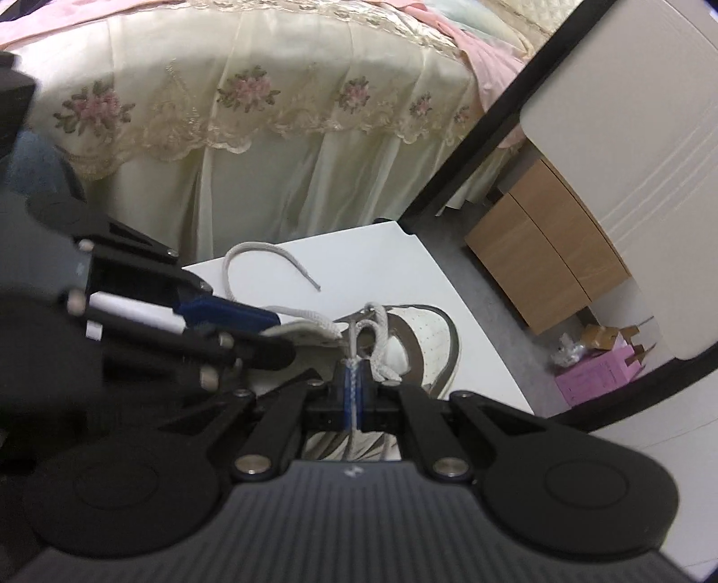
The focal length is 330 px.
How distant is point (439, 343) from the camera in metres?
0.256

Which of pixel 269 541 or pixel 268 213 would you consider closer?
pixel 269 541

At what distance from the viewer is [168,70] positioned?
0.727ft

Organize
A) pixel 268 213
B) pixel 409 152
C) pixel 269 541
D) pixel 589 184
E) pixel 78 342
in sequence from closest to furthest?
pixel 269 541 → pixel 78 342 → pixel 589 184 → pixel 268 213 → pixel 409 152

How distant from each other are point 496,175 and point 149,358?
111.3cm

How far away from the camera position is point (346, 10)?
1.100ft

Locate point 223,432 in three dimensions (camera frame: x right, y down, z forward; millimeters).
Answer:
(-29, 32, 66)

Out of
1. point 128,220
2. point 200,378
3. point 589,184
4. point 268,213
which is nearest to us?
point 200,378

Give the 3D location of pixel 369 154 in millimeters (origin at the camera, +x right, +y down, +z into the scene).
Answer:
(31, -229, 536)

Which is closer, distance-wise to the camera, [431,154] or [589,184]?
[589,184]

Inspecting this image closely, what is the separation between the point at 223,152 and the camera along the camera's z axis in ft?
1.088

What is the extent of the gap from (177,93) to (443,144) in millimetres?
538

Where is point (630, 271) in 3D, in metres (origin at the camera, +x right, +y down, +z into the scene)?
(0.256, -0.016, 0.228)

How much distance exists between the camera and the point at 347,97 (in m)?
0.387

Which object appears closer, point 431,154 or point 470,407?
point 470,407

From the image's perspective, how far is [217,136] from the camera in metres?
0.301

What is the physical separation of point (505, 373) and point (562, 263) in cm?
64.2

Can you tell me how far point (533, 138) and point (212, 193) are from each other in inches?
14.27

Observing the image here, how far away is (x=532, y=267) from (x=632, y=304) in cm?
62.0

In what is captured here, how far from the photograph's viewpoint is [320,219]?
54.2cm

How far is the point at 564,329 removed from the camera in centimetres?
98.0

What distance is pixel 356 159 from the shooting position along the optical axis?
0.528 metres

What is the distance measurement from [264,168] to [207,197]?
0.321 ft
